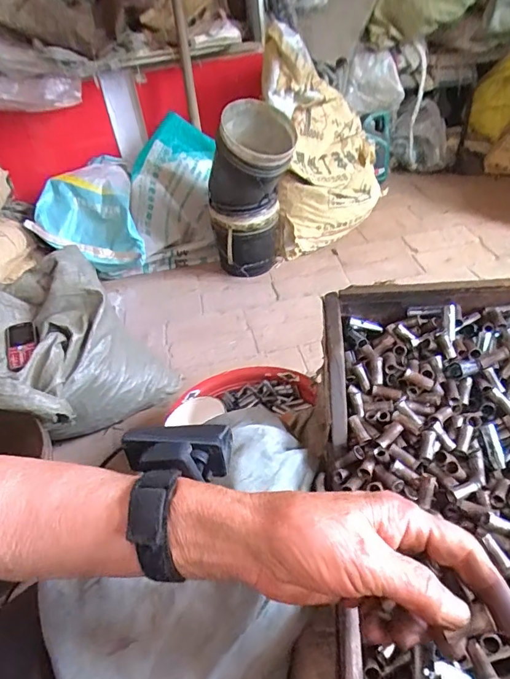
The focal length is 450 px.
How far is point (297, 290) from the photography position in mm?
1423

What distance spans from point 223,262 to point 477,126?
4.808 ft

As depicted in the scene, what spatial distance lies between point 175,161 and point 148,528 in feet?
4.84

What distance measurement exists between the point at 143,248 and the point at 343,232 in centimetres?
71.7

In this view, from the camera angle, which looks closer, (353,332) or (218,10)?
(353,332)

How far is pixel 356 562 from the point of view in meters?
0.22

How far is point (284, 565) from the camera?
9.12 inches

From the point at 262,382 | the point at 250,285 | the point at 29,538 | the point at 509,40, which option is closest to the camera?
the point at 29,538

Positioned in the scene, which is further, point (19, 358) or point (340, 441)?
point (19, 358)

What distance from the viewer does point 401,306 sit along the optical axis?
461 millimetres

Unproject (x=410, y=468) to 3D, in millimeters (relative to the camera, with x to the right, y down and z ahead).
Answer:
(125, 104, 360)

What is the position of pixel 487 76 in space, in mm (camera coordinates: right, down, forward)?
(982, -1112, 1897)

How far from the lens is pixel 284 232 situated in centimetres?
157.4

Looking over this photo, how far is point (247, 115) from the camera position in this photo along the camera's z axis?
132.7cm

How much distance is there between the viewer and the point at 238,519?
24.5 centimetres

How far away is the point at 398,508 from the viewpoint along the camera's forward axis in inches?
9.68

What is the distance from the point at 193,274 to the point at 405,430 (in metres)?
1.29

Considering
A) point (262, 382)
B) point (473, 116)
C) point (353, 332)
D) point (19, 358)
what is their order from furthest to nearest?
1. point (473, 116)
2. point (262, 382)
3. point (19, 358)
4. point (353, 332)

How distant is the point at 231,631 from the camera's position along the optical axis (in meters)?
0.31

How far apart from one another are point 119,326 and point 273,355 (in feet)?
1.36

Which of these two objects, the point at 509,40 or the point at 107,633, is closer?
the point at 107,633

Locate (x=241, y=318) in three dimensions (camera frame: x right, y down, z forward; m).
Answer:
(-0.041, -0.065, 1.380)

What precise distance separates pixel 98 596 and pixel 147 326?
107.5 centimetres
